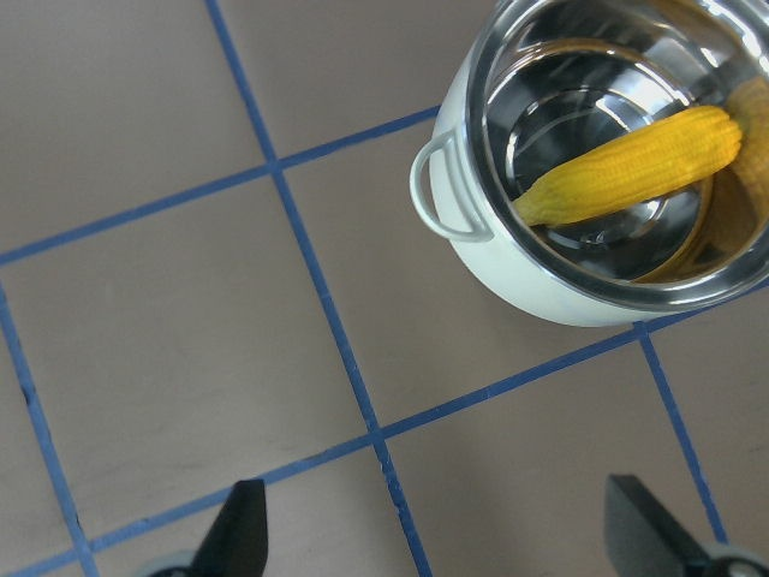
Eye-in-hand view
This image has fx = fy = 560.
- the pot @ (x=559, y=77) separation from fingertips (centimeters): 37
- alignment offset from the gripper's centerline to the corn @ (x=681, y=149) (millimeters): 194 right and 131 up
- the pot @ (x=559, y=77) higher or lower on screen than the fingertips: higher
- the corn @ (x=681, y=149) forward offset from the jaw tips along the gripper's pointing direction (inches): 10
